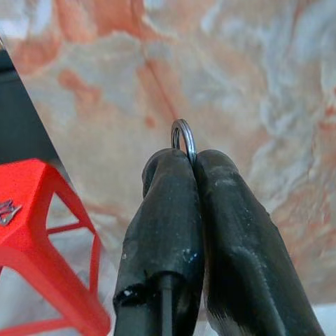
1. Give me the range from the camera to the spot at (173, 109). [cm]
About 27.1 cm
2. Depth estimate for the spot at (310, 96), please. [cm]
About 26.8 cm
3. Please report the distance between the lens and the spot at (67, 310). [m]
About 0.695 m
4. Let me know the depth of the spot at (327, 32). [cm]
About 23.5 cm
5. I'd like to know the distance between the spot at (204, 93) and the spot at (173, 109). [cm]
About 3.3 cm
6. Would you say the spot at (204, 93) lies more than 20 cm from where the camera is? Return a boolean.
True
